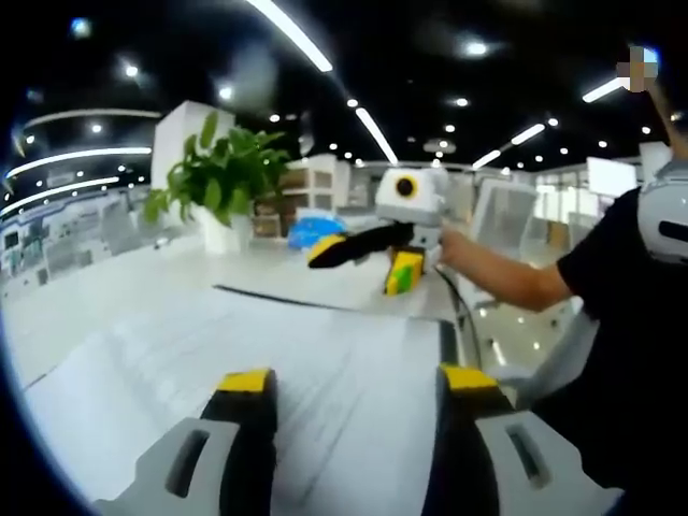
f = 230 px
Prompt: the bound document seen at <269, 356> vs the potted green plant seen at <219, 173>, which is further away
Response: The potted green plant

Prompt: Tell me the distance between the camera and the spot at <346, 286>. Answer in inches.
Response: Roughly 12.0 in

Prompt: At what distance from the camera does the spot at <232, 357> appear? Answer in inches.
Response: Roughly 6.0 in

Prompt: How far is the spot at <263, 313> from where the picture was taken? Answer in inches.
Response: Roughly 9.0 in

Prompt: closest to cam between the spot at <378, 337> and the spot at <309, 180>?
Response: The spot at <378, 337>

